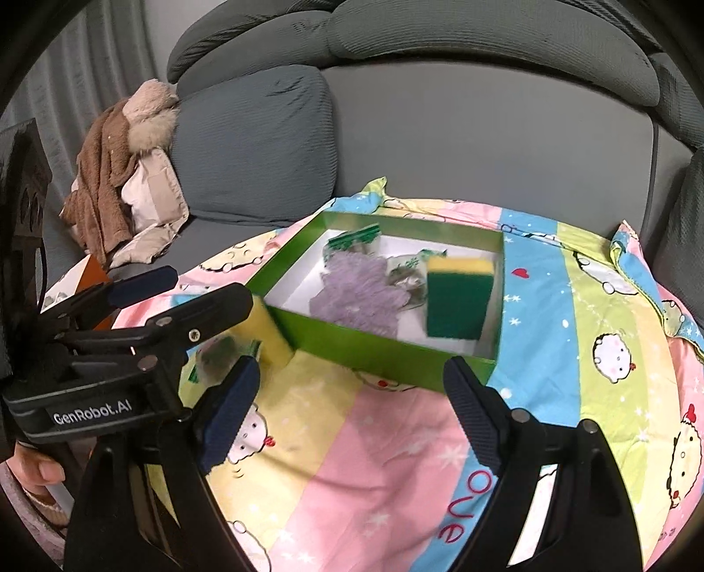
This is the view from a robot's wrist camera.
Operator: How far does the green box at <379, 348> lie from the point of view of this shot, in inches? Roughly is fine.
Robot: 9 inches
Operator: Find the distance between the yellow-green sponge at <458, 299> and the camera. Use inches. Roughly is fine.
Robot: 10 inches
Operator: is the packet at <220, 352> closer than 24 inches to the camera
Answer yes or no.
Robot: yes
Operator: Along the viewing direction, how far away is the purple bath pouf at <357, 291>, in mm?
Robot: 284 millimetres
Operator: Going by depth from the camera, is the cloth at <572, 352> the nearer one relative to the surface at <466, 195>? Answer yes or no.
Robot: yes
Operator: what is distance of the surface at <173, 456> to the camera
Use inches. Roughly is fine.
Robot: 2 inches
